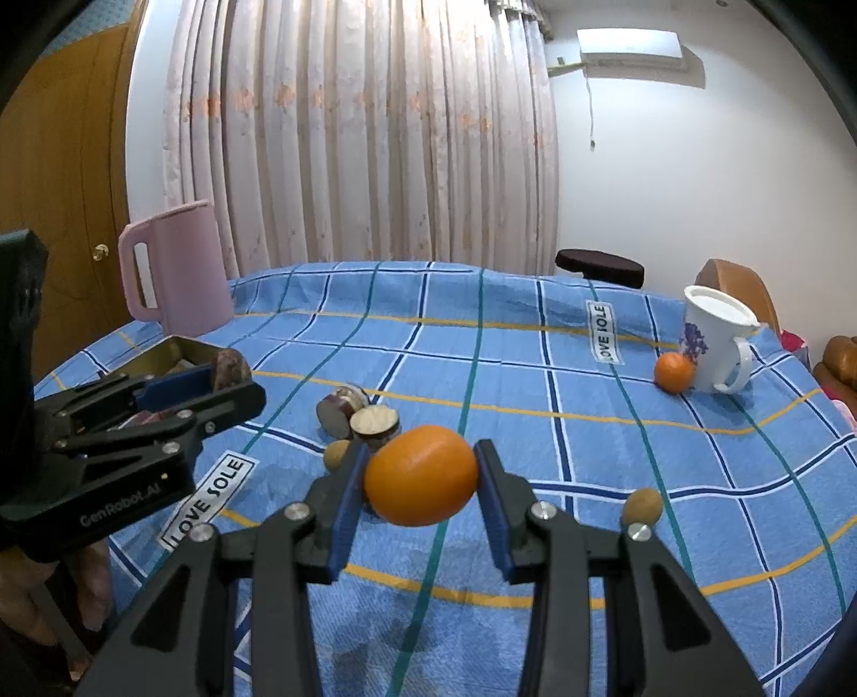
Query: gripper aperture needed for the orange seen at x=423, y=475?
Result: Approx. 3.8 cm
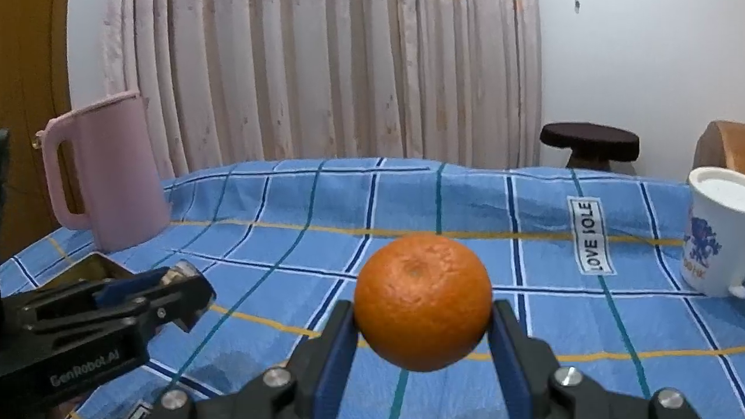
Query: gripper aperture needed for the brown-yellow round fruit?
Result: Approx. 4.3 cm
